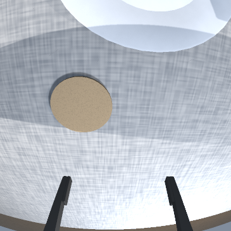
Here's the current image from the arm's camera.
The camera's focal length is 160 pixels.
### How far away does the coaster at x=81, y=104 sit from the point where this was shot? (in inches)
8.8 inches

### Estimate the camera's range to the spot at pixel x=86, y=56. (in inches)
7.6 inches

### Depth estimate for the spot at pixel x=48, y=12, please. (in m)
0.158 metres

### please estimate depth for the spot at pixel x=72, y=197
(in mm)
373 millimetres

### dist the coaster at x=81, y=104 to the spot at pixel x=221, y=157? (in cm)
33.2 centimetres

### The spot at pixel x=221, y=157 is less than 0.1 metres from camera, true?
no

